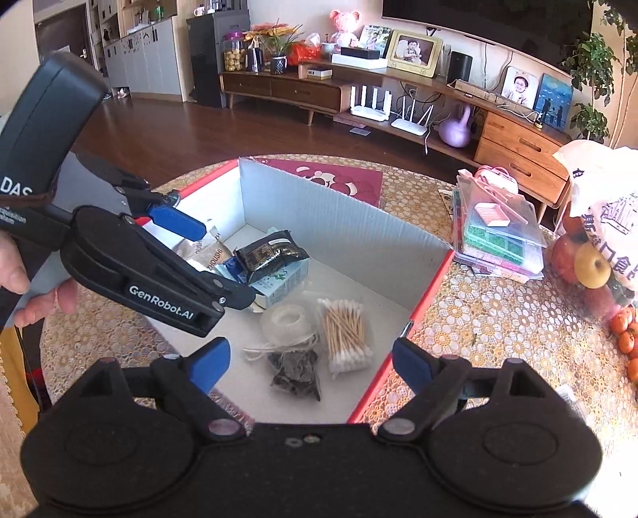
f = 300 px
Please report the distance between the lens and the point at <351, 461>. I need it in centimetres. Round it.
Close to 5 cm.

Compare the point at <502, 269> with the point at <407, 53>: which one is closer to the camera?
Going with the point at <502, 269>.

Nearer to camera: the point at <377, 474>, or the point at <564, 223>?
That would be the point at <377, 474>.

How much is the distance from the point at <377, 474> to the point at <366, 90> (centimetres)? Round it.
It comes to 197 cm.

